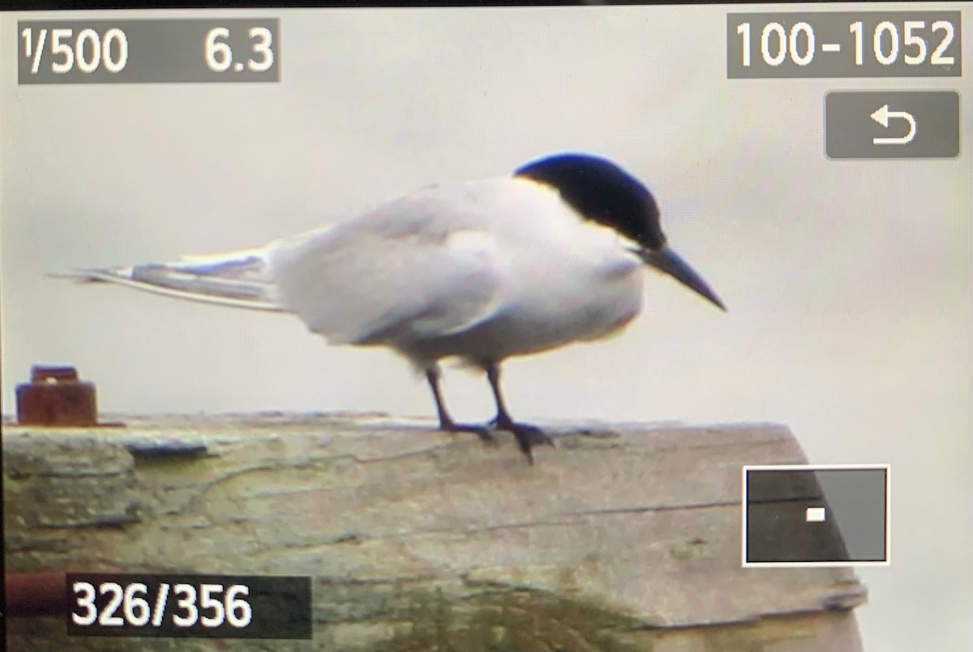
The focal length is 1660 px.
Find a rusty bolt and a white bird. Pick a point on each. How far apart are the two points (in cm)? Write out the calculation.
Rusty bolt: pixel (55, 398), depth ≈ 92.6 cm
White bird: pixel (457, 271), depth ≈ 91.1 cm
Difference in the image plane ≈ 23.6 cm
Depth difference = 92.6 − 91.1 = 1.5 cm
Straight-line distance = √(difference in the image plane² + depth difference²) = √(23.6² + 1.5²) = 23.6 cm
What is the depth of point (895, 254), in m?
0.912
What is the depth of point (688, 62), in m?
0.908
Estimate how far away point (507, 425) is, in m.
0.926
